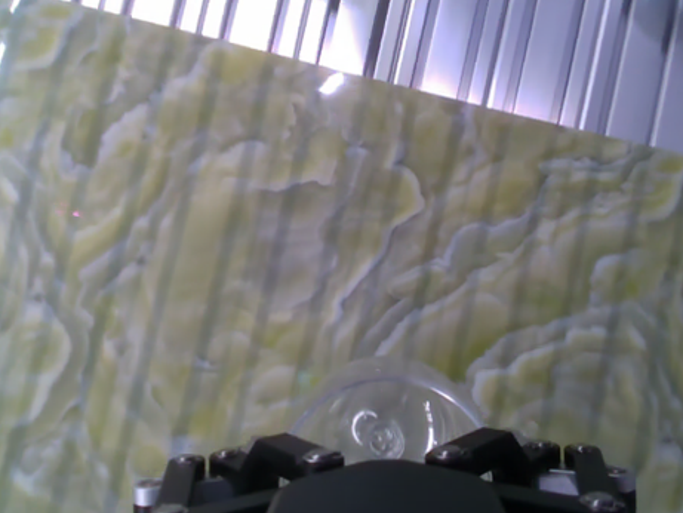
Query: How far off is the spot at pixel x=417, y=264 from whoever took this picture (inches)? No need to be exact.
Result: 21 inches
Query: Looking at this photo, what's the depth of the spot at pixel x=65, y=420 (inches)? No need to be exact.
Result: 21 inches
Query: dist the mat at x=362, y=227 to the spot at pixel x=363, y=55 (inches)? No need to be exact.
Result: 6 inches
